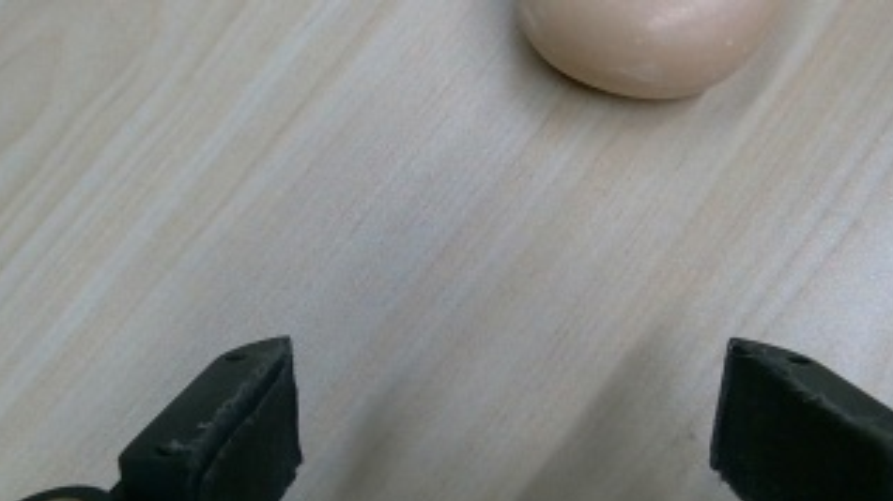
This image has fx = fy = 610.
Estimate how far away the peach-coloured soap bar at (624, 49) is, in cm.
11.8
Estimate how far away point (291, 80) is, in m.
0.139
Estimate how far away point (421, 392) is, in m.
0.124
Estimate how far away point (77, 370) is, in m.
0.128
